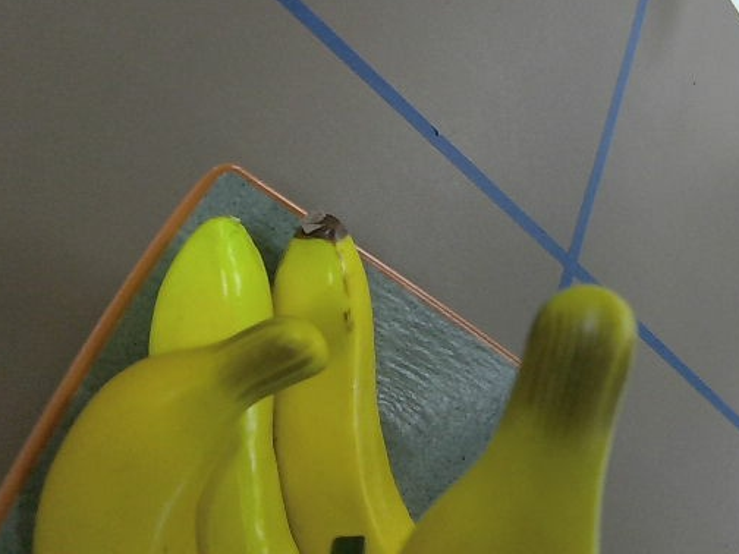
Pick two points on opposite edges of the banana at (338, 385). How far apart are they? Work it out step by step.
Physical size ≈ 3.4 cm
Opposite edges: (275, 398), (375, 379)
Size in pixels = √((375 − 275)² + (398 − 379)²) = 102 px
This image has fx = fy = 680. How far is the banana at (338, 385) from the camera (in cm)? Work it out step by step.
Depth = focal length × physical size / size in pixels = 680 × 3.4 / 102 = 22.7 cm
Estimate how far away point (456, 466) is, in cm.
29.7
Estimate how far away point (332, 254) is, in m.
0.22
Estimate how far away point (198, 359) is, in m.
0.17
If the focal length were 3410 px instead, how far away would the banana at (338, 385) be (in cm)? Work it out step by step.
Depth = focal length × physical size / size in pixels = 3410 × 3.4 / 102 = 113.7 cm
